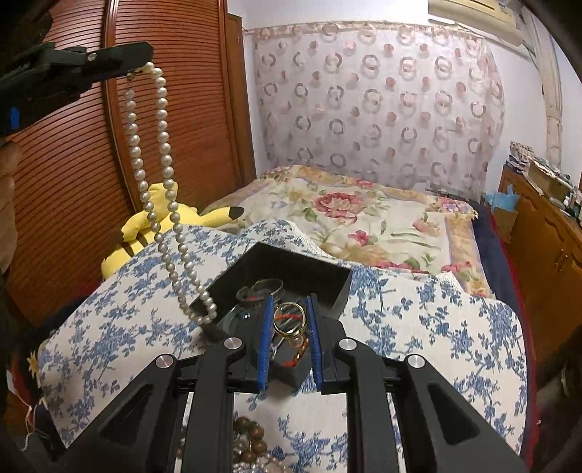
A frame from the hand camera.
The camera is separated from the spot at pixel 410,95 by 1.33 meters.
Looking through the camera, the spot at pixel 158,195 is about 0.60 meters away.
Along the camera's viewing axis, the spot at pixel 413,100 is 1.34 meters out.
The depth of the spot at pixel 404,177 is 1.76 meters.
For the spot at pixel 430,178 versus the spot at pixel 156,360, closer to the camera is the spot at pixel 156,360.
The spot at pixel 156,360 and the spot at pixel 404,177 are 2.12 meters apart.
